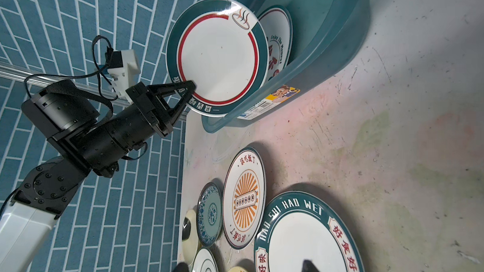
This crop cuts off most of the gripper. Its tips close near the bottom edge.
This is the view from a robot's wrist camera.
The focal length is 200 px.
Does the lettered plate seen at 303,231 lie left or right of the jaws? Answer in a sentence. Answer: The lettered plate seen at 303,231 is positioned to the gripper's right.
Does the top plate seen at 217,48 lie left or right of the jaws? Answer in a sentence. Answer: The top plate seen at 217,48 is positioned to the gripper's left.
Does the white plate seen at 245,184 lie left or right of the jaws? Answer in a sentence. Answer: The white plate seen at 245,184 is positioned to the gripper's right.
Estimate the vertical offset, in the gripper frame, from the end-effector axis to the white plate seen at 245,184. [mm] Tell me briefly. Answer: You'd move 153 mm down.
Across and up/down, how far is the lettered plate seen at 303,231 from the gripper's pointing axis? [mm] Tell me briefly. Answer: Shift 91 mm to the right and 133 mm down.
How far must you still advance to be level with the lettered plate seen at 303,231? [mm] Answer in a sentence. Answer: Counting only the direction the gripper points, the lettered plate seen at 303,231 is ahead of the jaw tips by 149 mm.
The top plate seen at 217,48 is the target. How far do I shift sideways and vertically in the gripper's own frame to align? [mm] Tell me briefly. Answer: Shift 39 mm to the left and 84 mm up.
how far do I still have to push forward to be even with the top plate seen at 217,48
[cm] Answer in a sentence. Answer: The along-axis distance from the fingertips to the top plate seen at 217,48 works out to 32.3 cm.
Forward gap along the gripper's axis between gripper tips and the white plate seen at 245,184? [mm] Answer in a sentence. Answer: The forward offset of the white plate seen at 245,184 from the gripper's fingertips along the gripper's axis is 288 mm.
